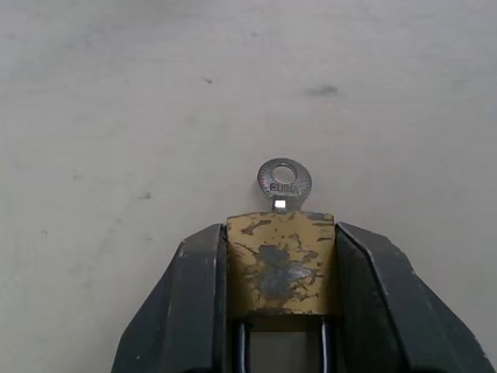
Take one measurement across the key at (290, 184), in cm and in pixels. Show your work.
True span ≈ 1.2 cm
Opposite edges: (258, 184), (311, 184)
Span in pixels = 311 − 258 = 53 px
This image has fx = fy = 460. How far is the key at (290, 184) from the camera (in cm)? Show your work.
Depth = focal length × true span / span in pixels = 460 × 1.2 / 53 = 10.4 cm
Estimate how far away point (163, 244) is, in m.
0.11
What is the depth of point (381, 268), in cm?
7.5
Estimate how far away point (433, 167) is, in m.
0.11
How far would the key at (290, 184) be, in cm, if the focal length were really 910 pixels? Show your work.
Depth = focal length × true span / span in pixels = 910 × 1.2 / 53 = 20.6 cm
